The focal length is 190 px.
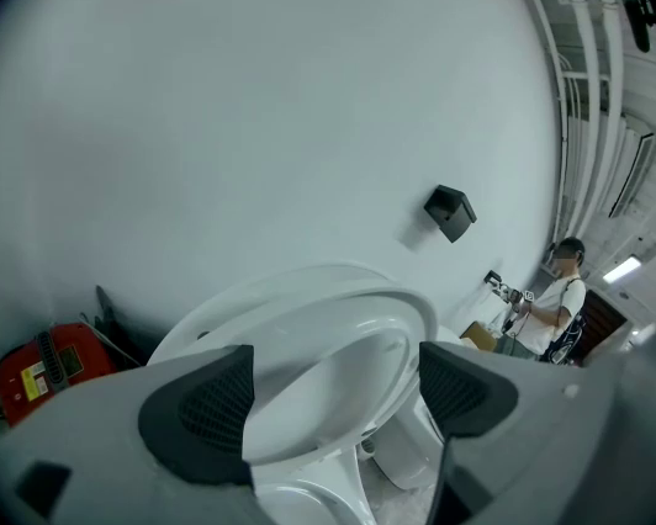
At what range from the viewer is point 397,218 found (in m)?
0.554

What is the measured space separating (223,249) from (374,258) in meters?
0.442

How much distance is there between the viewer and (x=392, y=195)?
500 mm

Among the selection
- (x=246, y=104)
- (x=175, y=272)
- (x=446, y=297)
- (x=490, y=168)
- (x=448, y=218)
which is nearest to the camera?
(x=246, y=104)

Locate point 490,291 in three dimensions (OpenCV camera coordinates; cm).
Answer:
(161.6, 30.5, 148.3)

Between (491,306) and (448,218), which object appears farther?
(491,306)

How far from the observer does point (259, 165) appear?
0.348 meters

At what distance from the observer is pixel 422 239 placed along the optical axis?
0.652 m

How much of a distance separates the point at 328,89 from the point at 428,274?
0.799m

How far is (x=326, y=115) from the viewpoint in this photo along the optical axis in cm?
33.2

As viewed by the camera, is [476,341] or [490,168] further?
[476,341]

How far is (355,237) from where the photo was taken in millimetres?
532

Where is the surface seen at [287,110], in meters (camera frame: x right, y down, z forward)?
(-0.084, -0.303, 0.306)

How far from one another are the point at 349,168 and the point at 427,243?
45.5 cm

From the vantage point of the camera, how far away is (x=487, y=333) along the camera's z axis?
1756 mm

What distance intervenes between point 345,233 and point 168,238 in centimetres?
44.0

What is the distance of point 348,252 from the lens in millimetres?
549

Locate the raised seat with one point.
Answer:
[317,316]
